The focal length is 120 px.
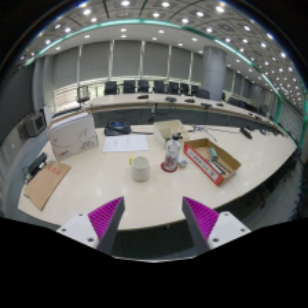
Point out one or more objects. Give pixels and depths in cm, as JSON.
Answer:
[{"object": "tabletop", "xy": [96, 190], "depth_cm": 48.1}]

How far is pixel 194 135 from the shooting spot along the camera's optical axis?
98.2cm

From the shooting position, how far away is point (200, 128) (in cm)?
108.7

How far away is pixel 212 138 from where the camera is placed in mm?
978

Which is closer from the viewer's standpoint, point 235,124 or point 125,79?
point 235,124

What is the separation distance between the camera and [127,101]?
1889 millimetres

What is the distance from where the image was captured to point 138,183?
1.774 ft

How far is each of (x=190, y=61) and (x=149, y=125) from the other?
629.7cm

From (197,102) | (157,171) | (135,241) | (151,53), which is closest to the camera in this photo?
(157,171)

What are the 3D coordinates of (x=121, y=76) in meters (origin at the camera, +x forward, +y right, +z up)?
(4.262, -1.427, 3.326)

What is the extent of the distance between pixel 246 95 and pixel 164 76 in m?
8.260

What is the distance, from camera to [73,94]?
3.760 m

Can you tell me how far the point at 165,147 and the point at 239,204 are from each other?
146.2 centimetres

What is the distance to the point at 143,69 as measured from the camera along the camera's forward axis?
4417 millimetres

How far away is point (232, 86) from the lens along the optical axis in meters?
6.248

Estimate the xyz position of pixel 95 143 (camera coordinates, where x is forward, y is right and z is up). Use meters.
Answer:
(0.729, -0.393, 0.064)

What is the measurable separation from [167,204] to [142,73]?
18.361 ft

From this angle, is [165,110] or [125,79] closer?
[165,110]
